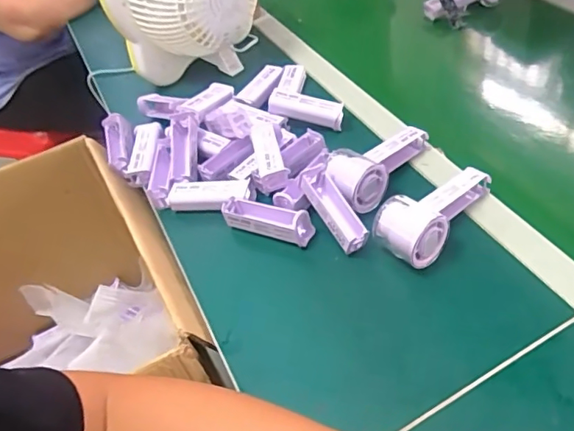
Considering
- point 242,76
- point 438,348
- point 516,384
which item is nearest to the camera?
point 516,384

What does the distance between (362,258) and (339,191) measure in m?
0.08

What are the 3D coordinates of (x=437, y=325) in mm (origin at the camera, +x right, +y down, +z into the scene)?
(143, 104, 474)

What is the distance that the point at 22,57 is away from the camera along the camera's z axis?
1.36 m

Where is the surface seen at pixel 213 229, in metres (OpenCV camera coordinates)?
(-0.086, 0.018, 0.643)

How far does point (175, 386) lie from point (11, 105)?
1.28 m

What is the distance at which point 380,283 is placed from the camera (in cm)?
52.7

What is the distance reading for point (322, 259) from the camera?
55.8 cm

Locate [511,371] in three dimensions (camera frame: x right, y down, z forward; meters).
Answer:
(0.193, 0.135, 0.422)

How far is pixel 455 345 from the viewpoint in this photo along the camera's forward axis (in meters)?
0.45

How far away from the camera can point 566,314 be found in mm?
444

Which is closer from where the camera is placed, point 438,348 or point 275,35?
point 438,348

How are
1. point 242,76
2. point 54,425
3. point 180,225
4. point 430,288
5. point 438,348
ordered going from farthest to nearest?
1. point 242,76
2. point 180,225
3. point 430,288
4. point 438,348
5. point 54,425

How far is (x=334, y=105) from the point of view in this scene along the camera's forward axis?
2.330 ft

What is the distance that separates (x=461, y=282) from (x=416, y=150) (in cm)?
21.2

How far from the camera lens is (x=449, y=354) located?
0.45 m

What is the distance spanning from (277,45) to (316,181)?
469mm

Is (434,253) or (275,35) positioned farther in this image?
(275,35)

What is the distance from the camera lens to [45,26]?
3.874 feet

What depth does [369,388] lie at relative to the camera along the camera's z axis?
0.45m

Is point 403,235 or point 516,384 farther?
point 403,235

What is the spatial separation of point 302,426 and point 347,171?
1.011 ft

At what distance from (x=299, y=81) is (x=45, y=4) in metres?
0.66
